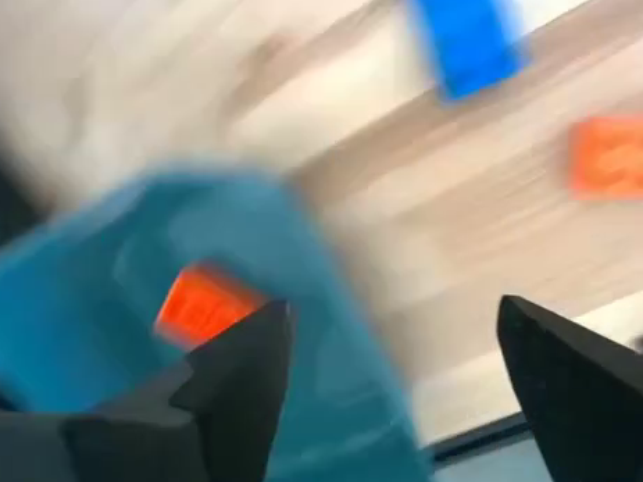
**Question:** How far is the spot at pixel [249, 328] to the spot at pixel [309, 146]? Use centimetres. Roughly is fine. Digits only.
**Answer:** 16

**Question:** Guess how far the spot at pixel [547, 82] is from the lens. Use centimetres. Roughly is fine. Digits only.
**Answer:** 21

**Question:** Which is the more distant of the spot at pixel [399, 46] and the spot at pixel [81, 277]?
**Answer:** spot at pixel [81, 277]

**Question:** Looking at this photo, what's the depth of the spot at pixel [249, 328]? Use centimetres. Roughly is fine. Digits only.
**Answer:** 9

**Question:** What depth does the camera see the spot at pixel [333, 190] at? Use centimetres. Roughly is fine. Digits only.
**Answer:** 24

